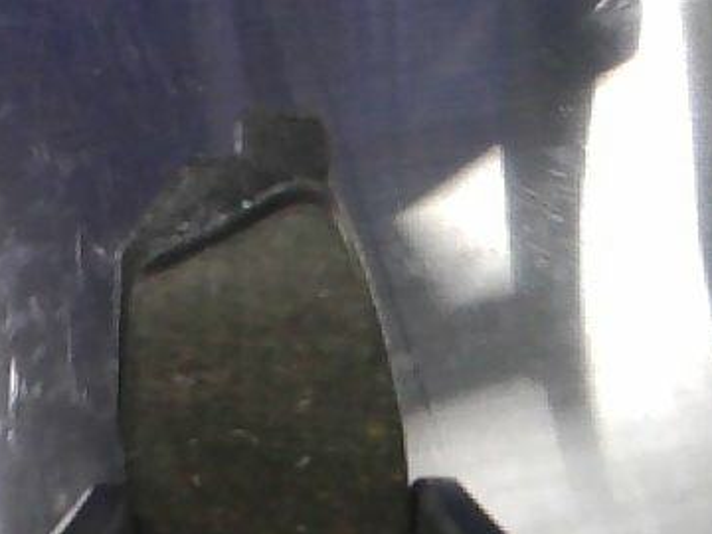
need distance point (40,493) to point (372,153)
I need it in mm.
167 mm
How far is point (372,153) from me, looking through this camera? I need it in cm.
36.3 cm
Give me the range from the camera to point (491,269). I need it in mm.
353 mm
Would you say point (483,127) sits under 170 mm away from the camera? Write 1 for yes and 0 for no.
0
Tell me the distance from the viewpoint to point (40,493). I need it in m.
0.297 m
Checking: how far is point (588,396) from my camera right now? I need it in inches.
13.4 in
